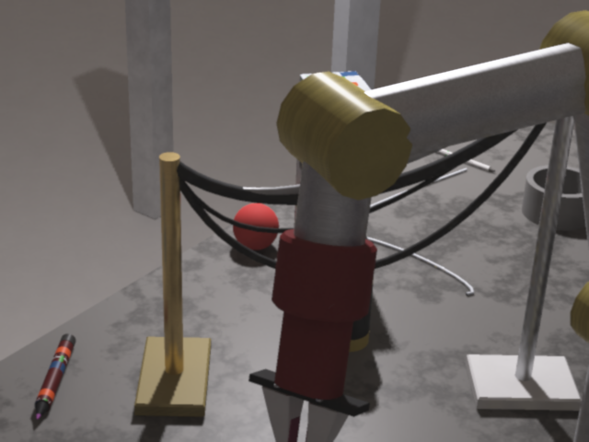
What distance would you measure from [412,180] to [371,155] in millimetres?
317

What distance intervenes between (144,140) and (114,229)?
0.274 metres

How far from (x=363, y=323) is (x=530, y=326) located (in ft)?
0.586

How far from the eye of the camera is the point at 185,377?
3.684 feet

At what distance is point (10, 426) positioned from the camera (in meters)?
1.071

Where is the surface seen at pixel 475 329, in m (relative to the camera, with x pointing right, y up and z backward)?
(0.200, -0.120, -1.241)

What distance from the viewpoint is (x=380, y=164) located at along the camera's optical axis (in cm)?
72.2

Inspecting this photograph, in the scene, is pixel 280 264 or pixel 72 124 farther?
pixel 72 124

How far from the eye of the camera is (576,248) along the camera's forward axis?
1406 millimetres

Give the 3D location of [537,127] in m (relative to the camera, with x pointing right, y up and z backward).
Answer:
(0.218, 0.084, -1.005)

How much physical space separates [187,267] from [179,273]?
10.33 inches

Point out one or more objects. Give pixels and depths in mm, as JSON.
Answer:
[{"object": "marker", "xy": [54, 375], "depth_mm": 1118}]

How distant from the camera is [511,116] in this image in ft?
2.402

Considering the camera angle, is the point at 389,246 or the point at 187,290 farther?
the point at 389,246

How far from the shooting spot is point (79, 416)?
3.566 feet

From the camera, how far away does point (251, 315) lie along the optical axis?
1250mm

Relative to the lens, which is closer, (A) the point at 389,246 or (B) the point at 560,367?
(B) the point at 560,367

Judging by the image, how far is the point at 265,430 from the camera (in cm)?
107.8
